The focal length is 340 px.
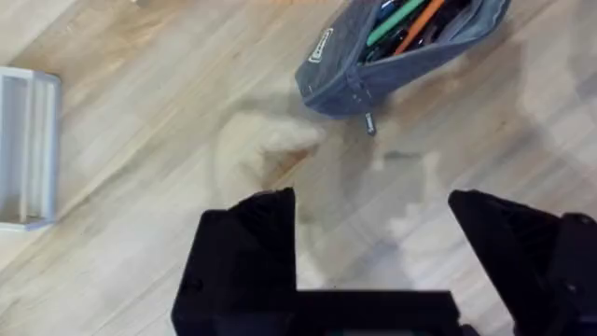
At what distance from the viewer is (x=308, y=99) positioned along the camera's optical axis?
35.7cm

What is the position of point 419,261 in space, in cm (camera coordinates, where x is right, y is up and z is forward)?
(15.2, -11.1, 41.9)

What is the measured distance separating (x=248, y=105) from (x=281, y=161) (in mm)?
78

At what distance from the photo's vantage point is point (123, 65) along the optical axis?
1.344ft

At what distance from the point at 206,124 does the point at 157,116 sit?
61 millimetres

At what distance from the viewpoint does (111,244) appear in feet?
1.40

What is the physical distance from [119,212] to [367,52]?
0.35 m

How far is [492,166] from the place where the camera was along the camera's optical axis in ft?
1.33

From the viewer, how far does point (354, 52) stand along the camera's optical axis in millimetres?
310

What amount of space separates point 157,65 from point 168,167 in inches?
4.84

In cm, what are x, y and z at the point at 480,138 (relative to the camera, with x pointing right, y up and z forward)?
(22.0, 3.9, 40.4)

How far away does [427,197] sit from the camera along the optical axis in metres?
0.41

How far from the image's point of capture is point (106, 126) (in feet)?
1.37

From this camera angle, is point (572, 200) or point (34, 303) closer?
point (572, 200)

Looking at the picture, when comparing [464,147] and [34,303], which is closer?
[464,147]

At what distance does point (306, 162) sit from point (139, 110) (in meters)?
0.21

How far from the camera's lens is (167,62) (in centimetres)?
40.8

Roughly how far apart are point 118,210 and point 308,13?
0.33 meters

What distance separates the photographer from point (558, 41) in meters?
0.39

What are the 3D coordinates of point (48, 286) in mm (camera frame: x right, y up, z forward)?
(-317, -147, 434)
